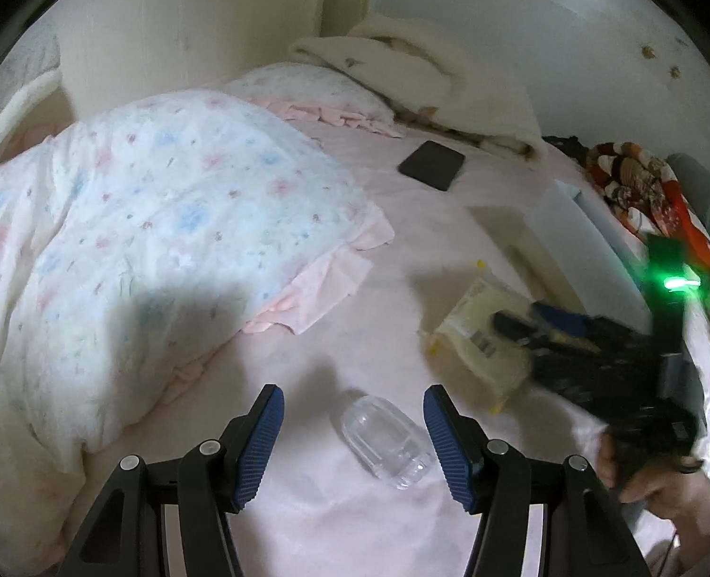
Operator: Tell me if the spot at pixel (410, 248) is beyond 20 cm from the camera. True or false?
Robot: true
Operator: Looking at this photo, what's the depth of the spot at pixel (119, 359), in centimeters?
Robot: 14.1 cm.
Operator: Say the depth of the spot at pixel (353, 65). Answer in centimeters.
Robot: 49.3 cm or so.
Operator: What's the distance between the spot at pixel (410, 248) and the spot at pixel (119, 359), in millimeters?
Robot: roughly 285 mm
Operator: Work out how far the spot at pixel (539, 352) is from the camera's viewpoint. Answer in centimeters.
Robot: I'd estimate 14.6 cm.
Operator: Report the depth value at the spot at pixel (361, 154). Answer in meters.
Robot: It's roughly 0.434 m from the lens.
